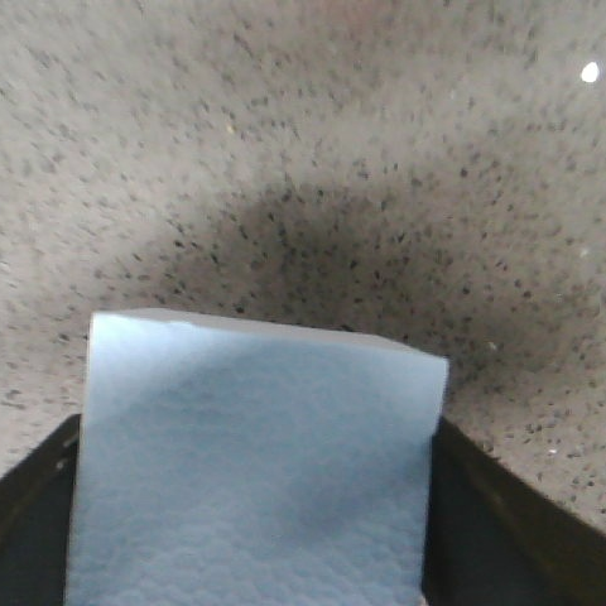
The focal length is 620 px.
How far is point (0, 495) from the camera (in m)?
0.08
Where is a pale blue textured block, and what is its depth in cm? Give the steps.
Pixel: (255, 463)
Endpoints: (80, 455), (426, 488)
Span in pixels = sqrt((426 - 80)^2 + (488 - 455)^2) = 348 px
Physical span ≈ 5.5 cm
Distance from the camera = focal length * physical span / span in pixels = 620 * 5.5 / 348 = 9.8 cm
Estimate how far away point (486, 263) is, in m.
0.19
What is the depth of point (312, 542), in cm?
9.8
